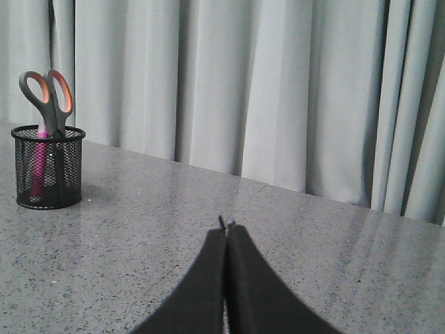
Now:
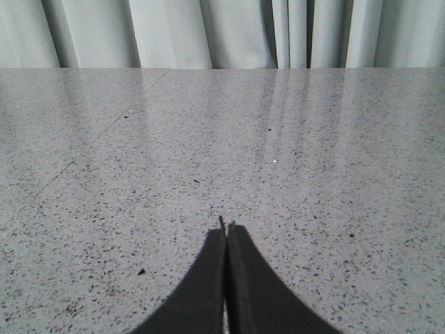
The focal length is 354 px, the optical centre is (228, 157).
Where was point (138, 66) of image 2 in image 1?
[239, 175]
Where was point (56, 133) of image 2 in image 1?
[166, 230]
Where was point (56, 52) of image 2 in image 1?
[175, 148]
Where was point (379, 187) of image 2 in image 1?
out of view
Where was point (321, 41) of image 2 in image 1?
[420, 194]
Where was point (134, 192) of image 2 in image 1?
hidden
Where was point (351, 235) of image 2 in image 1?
out of view
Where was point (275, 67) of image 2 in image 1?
[368, 206]
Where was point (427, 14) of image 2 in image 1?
out of view
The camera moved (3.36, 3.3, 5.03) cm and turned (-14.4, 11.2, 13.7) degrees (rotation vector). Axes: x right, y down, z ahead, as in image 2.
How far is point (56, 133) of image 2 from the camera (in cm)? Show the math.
Same point in image 1: (166, 230)
Lens distortion: small
Corrected for the turn = (166, 230) rotated by (14.4, -11.2, -13.7) degrees = (103, 163)
Parallax in x = 103 − 56 = 47 px
Pixels from centre = 103 − 228 = -125 px
Depth = (focal length × move right − pixels from centre × move ahead) ÷ parallax = (354 × 3.36 − (-125) × 5.03) ÷ 47 = (1189.44 − (-628.75)) ÷ 47 = 1818.19 ÷ 47 = 38.7 cm
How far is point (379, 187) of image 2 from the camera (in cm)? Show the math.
Same point in image 1: out of view, so can't triangulate
Depth ≈ 27.4 cm
